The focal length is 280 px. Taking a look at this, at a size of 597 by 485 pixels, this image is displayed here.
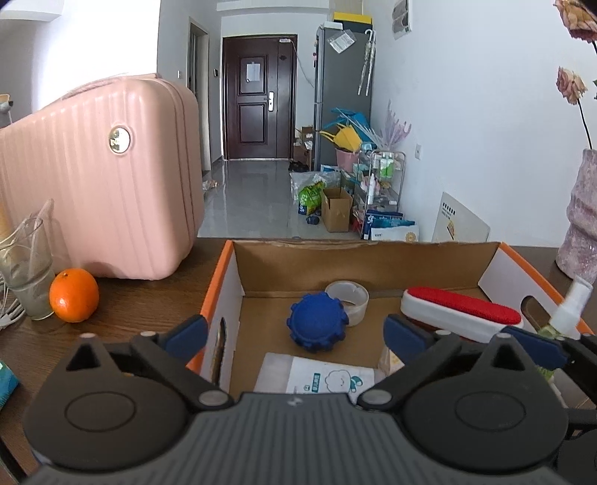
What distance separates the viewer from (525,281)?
23.9 cm

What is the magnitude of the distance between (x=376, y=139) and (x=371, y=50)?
1.156 meters

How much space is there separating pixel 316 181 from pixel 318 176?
5.3 cm

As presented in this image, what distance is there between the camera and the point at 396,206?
1915mm

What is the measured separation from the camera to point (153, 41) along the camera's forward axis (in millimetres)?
1730

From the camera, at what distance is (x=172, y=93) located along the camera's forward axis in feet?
0.788

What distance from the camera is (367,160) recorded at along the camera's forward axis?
6.075 ft

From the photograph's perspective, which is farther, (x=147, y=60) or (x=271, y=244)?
(x=147, y=60)

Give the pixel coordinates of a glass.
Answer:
(26, 268)

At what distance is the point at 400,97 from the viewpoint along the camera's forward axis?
1.782 meters

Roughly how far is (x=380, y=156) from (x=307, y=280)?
1637 millimetres

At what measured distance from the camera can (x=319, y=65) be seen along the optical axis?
2351 millimetres

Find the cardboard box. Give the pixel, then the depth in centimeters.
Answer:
[215, 294], 19.6 centimeters

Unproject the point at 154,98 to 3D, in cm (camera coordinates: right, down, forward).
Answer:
(-13.5, -14.3, 21.2)

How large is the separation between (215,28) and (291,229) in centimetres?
352.6

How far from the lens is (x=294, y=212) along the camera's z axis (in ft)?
8.507

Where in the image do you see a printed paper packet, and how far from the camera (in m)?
(325, 378), 0.165 m

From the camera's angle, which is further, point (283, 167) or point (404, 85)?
point (283, 167)

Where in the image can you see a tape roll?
[347,300]

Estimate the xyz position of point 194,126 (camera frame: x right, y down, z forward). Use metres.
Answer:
(-0.129, -0.154, 0.313)

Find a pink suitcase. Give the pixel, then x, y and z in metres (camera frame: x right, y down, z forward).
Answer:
(101,179), at (-0.205, -0.073, 0.234)

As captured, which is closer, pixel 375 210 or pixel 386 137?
pixel 375 210

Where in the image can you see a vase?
[582, 216]
